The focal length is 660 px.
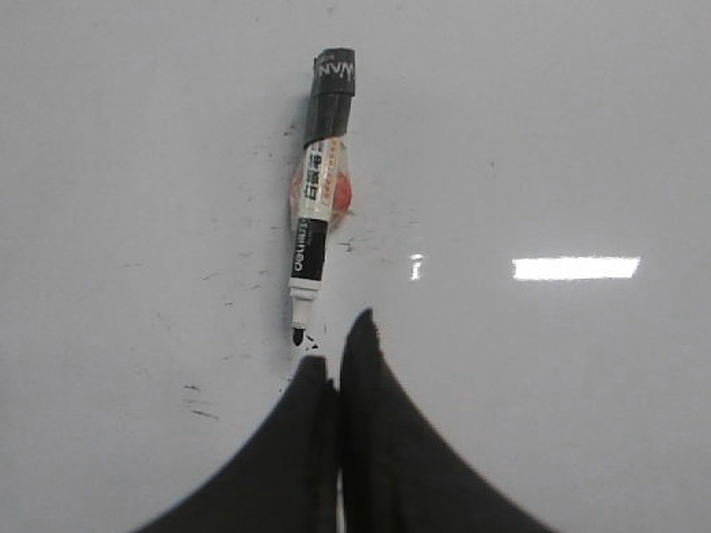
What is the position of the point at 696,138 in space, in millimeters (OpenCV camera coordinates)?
(169, -64, 334)

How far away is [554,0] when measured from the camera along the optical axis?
1.131ft

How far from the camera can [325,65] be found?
303 millimetres

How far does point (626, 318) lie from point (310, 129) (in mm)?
174

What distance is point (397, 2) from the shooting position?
34.5 centimetres

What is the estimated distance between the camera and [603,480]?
1.000ft

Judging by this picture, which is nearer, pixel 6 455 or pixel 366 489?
pixel 366 489

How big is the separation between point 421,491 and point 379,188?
26.4 centimetres

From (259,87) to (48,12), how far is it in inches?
4.71

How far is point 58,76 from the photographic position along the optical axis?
34.1 cm

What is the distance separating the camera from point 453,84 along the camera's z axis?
339 millimetres

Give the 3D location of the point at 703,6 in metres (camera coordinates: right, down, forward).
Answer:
(0.178, -0.134, 0.343)

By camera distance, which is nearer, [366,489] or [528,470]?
[366,489]

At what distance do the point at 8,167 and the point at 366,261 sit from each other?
187mm

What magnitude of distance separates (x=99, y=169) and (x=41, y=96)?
0.05 m

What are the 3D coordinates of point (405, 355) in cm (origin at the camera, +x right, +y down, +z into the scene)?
(2.4, 4.2, 31.7)

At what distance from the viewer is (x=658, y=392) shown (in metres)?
0.31

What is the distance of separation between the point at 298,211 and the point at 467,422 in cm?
12.5

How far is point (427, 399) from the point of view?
1.025 ft

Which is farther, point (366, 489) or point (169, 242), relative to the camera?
point (169, 242)

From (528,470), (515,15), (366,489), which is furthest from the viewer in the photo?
(515,15)

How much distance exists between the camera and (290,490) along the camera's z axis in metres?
0.07

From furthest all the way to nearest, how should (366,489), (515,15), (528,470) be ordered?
(515,15), (528,470), (366,489)
